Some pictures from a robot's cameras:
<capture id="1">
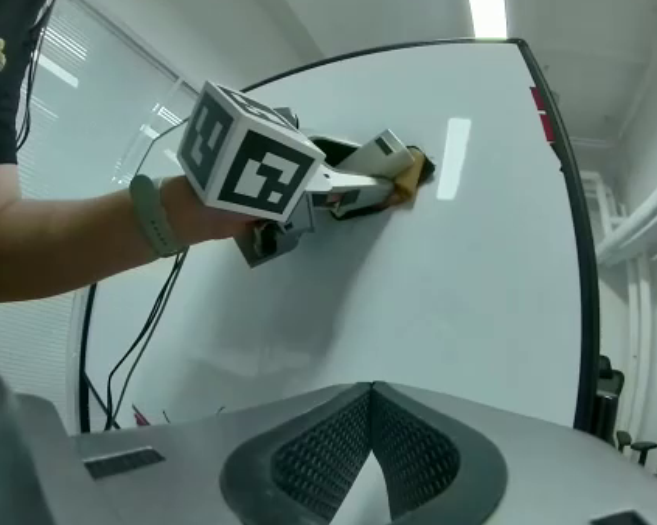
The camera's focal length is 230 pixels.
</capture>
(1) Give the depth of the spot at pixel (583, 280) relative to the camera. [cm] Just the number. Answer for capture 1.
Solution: 13
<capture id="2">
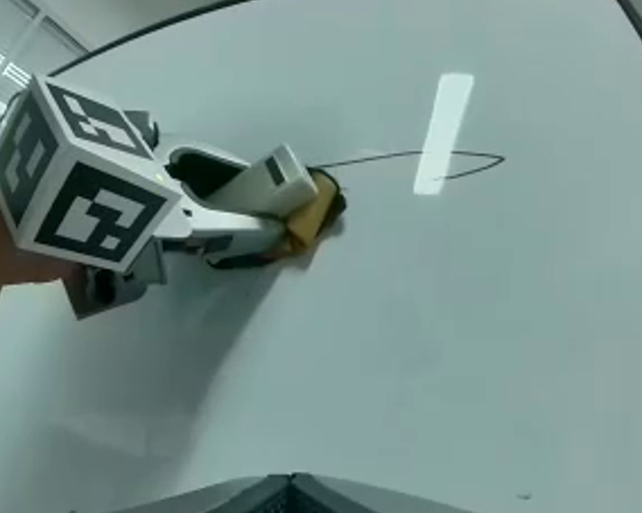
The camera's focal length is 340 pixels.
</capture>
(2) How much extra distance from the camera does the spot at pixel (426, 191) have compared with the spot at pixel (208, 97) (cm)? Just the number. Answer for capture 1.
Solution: 10
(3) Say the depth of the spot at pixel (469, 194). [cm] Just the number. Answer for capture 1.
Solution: 20
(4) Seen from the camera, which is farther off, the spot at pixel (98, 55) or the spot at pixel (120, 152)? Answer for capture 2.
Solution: spot at pixel (98, 55)
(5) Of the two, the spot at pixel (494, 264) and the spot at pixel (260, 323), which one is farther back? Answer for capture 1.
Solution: spot at pixel (260, 323)
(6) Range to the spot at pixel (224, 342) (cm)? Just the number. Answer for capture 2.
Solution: 26
